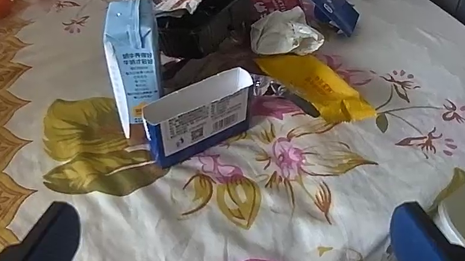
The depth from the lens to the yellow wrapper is 13.8 inches.
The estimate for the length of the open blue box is 3.6 inches.
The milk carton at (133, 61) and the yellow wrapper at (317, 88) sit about 7.0 inches from each other.
